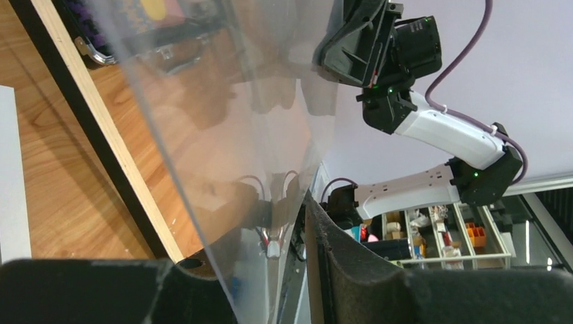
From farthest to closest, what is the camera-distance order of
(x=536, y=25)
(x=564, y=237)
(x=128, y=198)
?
(x=564, y=237) > (x=536, y=25) > (x=128, y=198)

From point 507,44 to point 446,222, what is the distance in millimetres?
4160

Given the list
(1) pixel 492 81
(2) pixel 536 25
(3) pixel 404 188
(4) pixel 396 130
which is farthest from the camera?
(1) pixel 492 81

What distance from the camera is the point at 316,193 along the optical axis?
87.3 centimetres

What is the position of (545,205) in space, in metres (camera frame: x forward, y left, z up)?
(3.970, -3.473, -0.588)

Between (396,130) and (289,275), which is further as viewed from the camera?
(289,275)

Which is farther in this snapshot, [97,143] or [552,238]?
[552,238]

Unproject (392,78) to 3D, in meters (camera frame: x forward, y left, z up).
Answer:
(0.422, -0.147, 0.117)

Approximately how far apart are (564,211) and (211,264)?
5.05m

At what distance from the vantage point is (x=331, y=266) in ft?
0.22

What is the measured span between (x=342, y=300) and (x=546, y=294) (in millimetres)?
26

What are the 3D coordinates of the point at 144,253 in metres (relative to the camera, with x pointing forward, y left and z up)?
(0.317, 0.150, -0.096)

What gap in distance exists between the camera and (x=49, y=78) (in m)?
0.27

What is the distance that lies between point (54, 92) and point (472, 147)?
552 millimetres

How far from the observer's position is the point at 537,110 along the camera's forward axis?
2.544 ft

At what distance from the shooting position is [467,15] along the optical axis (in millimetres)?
689

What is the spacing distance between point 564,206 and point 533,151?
13.172 ft

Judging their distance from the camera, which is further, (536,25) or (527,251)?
(527,251)

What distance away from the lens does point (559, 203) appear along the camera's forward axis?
12.322 feet

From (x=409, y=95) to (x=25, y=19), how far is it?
441 millimetres

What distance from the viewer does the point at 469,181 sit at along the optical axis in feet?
1.75

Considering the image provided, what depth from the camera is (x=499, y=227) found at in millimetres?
4101

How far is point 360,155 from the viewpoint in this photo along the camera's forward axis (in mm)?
961
